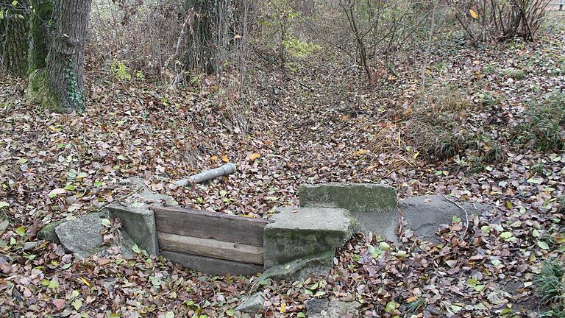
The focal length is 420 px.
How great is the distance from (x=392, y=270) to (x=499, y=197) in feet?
6.33

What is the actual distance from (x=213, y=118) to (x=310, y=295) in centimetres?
512

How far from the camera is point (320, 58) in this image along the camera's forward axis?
1473 centimetres

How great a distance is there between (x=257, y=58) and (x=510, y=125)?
7.43 metres

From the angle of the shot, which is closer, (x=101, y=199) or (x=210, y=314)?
(x=210, y=314)

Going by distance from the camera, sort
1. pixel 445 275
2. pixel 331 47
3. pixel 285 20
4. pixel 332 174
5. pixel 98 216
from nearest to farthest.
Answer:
1. pixel 445 275
2. pixel 98 216
3. pixel 332 174
4. pixel 285 20
5. pixel 331 47

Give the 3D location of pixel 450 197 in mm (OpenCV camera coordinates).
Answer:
(2060, 473, 5203)

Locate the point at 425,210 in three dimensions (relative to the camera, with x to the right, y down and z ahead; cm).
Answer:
(170, 61, 504)

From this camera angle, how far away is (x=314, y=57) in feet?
48.9

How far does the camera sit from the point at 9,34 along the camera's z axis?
8.30 m

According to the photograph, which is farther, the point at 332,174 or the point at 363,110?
the point at 363,110

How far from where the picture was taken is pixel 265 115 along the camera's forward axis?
994 centimetres

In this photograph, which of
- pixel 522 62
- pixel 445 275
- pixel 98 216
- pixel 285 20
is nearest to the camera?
pixel 445 275

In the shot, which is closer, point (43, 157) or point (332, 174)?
point (43, 157)

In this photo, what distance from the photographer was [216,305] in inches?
171

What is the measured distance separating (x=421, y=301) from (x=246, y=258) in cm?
196

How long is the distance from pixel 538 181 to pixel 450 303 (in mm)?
2497

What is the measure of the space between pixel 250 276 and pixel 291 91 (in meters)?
7.80

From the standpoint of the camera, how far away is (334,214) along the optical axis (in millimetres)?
4766

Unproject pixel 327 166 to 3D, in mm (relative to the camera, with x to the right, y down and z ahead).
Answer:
(790, 137, 7535)

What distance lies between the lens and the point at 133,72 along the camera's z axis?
8.83 m

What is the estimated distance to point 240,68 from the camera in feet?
32.3

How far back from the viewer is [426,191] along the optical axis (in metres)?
5.89
